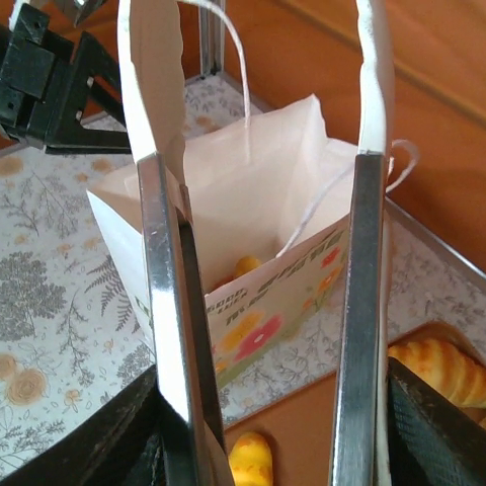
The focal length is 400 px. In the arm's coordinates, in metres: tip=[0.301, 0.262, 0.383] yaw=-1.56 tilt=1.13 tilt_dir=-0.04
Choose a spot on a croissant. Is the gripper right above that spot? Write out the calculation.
Croissant: at (450, 372)
Where the gripper would land: below the picture
Error right in the picture ≈ 0.233 m
Error up in the picture ≈ 0.123 m
Picture right, in the arm's axes = (cos(yaw), sin(yaw)) = (cos(-1.56), sin(-1.56)) = (0.011, -1.000)
Picture up, in the arm's axes = (-sin(yaw), cos(yaw)) = (1.000, 0.011)
Move = error right · picture right + error up · picture up = 0.233 · (0.011, -1.000) + 0.123 · (1.000, 0.011) = (0.126, -0.232) m
Goal = tip + move = (0.301, 0.262) + (0.126, -0.232) = (0.427, 0.030) m
Distance to move = √(0.126² + (-0.232)²) = 0.264 m
Lined up (within 0.02 m)? 0.264 ≥ 0.02, so no
